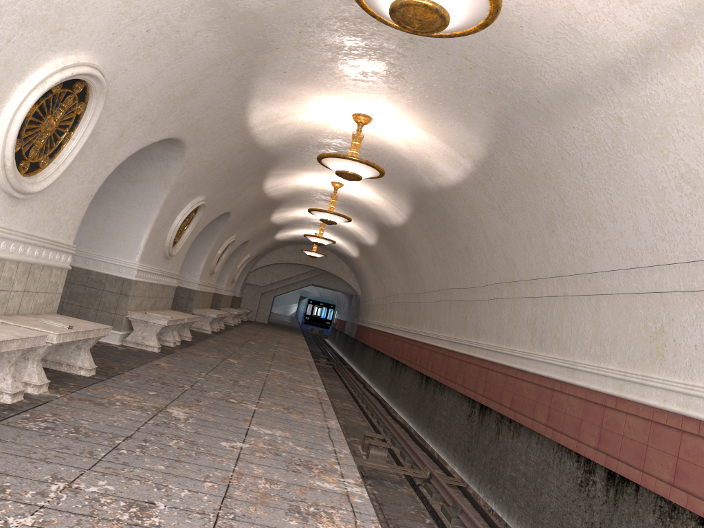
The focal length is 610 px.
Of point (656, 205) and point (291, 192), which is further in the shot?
point (291, 192)

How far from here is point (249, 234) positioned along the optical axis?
18.7 metres

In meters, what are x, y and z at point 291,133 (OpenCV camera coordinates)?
(-0.96, -2.09, 9.72)

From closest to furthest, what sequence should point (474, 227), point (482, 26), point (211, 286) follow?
1. point (482, 26)
2. point (474, 227)
3. point (211, 286)

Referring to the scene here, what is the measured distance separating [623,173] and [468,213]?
4.32 metres

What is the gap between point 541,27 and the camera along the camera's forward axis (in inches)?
198

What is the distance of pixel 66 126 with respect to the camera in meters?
5.30

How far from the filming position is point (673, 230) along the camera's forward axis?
509 cm

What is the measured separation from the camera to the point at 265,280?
28.5 m

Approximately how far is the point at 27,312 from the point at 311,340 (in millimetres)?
41540

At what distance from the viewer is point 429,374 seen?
13.2 m

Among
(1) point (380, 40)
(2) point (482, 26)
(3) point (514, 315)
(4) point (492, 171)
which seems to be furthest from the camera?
(3) point (514, 315)

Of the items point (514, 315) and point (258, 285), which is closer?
point (514, 315)

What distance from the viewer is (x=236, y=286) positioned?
2691 cm

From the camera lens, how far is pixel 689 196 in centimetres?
478

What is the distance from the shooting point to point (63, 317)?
19.9 feet

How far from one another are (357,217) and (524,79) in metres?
11.1

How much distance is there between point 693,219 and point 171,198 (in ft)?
23.0

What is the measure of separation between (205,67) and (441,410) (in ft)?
27.1

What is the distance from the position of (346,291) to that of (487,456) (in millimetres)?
21524

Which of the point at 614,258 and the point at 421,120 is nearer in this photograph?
the point at 614,258

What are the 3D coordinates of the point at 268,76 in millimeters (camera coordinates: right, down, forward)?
(-982, -2201, 7164)

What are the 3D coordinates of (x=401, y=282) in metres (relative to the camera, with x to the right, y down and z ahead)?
(1.43, 0.52, 17.53)
